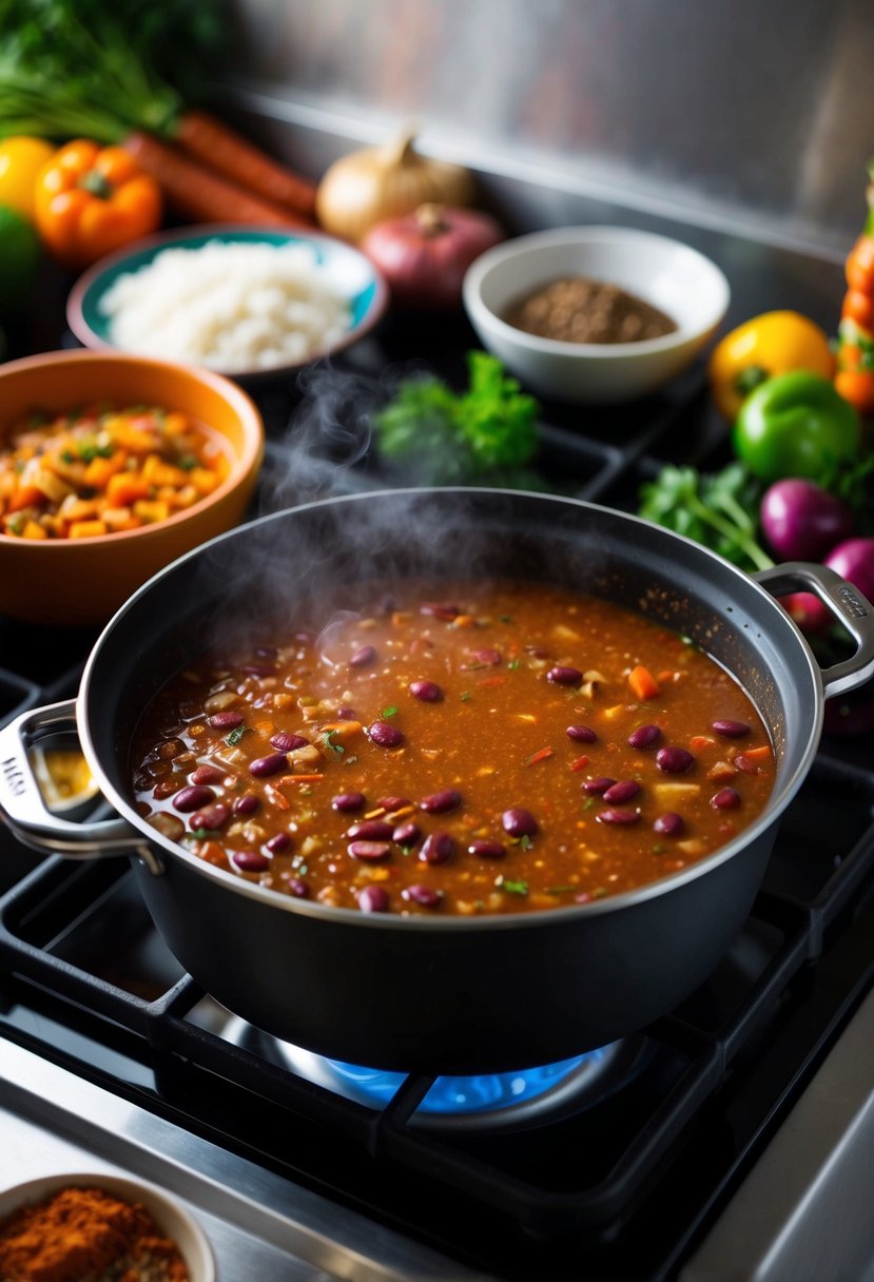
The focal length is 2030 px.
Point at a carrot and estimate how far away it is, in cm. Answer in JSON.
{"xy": [202, 188], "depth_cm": 120.4}
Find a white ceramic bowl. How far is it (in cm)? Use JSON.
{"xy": [610, 266], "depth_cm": 110.5}
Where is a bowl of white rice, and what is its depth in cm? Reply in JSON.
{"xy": [231, 300], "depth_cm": 107.7}
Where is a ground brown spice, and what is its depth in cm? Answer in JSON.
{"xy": [588, 313], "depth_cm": 106.6}
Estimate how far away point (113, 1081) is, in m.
0.77
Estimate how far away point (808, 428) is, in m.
0.98
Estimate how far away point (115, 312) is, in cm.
111.2
